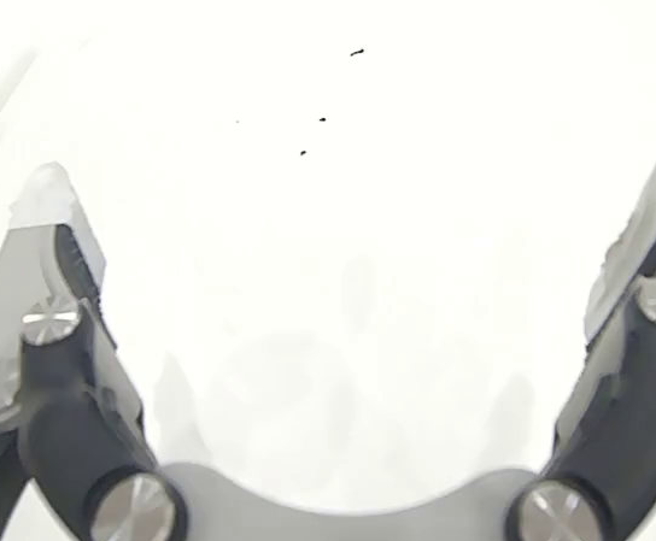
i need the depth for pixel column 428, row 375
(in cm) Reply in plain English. The estimated depth of pixel column 428, row 375 from the camera is 22.3 cm.
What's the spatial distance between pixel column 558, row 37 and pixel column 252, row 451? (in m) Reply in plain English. Pixel column 558, row 37 and pixel column 252, row 451 sit about 0.251 m from each other.
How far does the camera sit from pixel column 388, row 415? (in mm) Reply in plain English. The z-distance from the camera to pixel column 388, row 415 is 218 mm.
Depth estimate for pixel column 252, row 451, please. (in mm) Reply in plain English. The distance between the lens and pixel column 252, row 451 is 209 mm.
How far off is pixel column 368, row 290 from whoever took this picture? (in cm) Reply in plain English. Pixel column 368, row 290 appears at a camera distance of 23.2 cm.
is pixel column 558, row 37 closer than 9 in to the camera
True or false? false
